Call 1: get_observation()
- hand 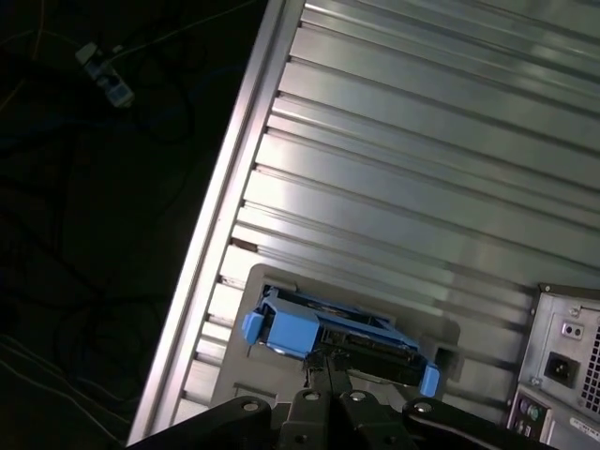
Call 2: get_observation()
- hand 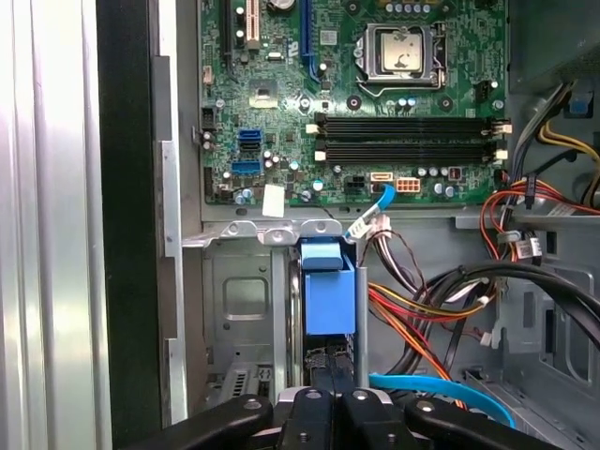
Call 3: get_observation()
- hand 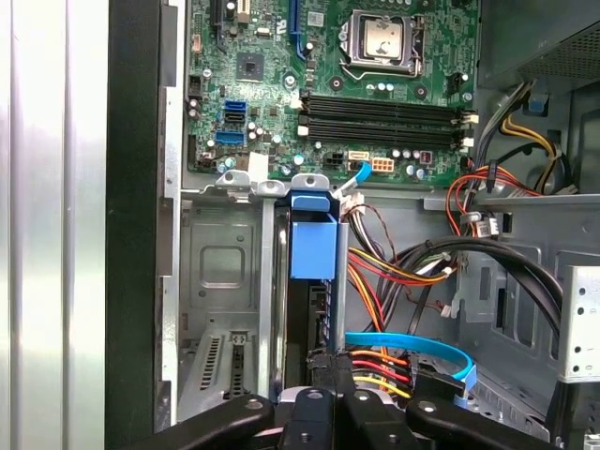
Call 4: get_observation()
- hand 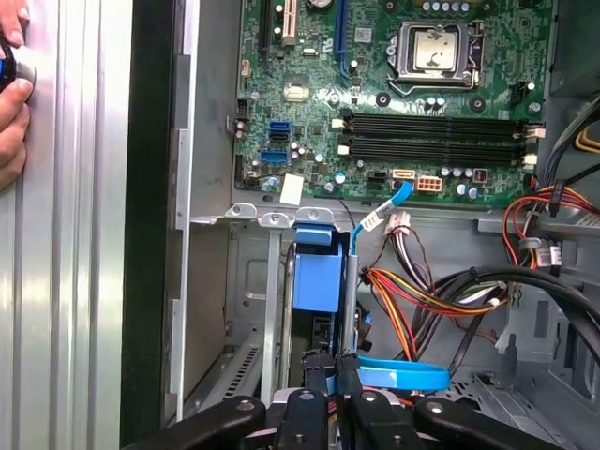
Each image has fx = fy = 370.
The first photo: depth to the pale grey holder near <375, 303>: 36.9 centimeters.
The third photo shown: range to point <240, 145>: 30.2 centimeters.
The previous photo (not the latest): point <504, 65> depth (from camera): 30.6 centimeters.
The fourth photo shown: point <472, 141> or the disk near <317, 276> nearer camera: The disk near <317, 276>.
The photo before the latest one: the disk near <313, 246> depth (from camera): 17.3 centimeters.
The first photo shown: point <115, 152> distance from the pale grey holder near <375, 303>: 110.3 centimeters.
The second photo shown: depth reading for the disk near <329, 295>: 15.7 centimeters.
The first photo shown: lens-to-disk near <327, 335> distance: 21.7 centimeters.
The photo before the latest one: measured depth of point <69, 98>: 13.9 centimeters.
